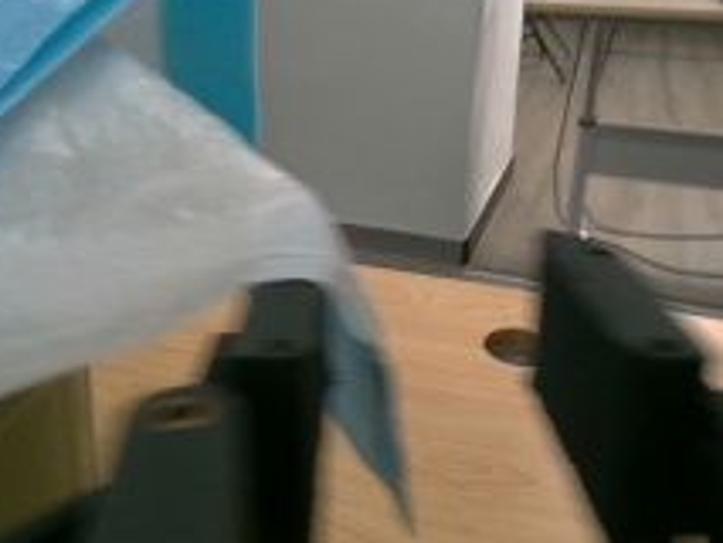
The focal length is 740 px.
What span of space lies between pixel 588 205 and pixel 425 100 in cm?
82.1

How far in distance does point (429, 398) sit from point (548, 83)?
146.11 inches

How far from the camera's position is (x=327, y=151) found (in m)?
2.007

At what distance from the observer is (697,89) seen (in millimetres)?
3786

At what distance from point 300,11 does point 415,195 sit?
1.840 feet

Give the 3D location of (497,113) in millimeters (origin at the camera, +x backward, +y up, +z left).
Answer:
(-2169, 468, -402)

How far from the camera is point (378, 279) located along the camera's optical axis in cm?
60.4

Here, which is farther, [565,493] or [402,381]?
[402,381]

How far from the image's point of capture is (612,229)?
224.5 cm

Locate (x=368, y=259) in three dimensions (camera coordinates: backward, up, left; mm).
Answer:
(-2044, 34, -19)

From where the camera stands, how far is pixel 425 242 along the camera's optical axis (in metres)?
2.037

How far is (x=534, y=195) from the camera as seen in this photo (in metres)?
2.466

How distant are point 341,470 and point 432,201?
162.3 centimetres

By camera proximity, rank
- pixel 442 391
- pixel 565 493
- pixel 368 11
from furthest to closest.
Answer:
1. pixel 368 11
2. pixel 442 391
3. pixel 565 493

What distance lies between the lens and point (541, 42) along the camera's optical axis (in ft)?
14.489

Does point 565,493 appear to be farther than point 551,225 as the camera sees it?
No

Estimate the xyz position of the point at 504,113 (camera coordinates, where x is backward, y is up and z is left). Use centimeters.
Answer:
(-230.5, 49.7, -44.8)

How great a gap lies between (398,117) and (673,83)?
8.515 feet

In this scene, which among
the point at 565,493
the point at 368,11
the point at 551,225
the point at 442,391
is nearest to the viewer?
the point at 565,493

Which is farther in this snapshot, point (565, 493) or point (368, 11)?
point (368, 11)

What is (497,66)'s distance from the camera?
208.0cm

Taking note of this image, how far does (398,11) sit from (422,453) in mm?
1563

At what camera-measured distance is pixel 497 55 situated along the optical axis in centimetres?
205.4
